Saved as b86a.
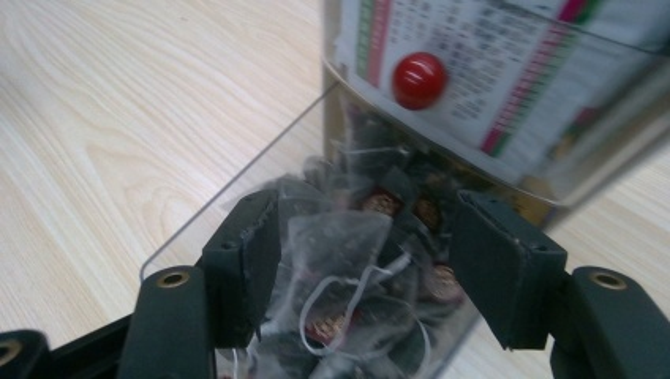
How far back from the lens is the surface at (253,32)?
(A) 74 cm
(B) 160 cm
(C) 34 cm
(C) 34 cm
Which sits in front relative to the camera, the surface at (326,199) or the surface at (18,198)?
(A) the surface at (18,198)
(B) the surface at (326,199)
(B) the surface at (326,199)
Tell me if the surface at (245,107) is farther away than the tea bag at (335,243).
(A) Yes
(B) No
(A) Yes
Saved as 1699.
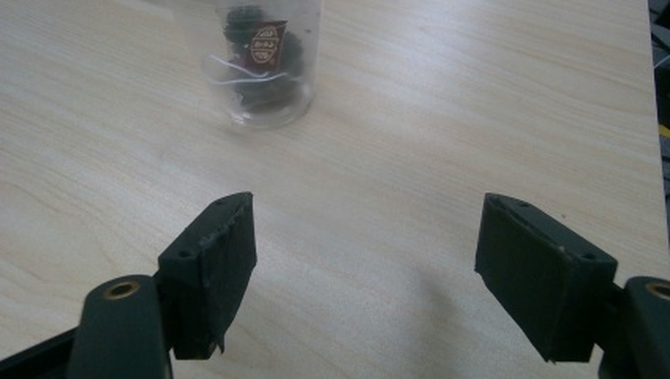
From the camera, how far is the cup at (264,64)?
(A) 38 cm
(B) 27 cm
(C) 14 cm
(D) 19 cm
(C) 14 cm
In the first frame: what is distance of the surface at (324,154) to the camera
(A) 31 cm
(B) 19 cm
(B) 19 cm
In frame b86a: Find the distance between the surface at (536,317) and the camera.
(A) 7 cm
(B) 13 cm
(A) 7 cm
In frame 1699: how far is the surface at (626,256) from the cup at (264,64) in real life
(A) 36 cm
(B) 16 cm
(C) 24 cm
(B) 16 cm
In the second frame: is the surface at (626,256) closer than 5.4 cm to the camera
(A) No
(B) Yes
(A) No
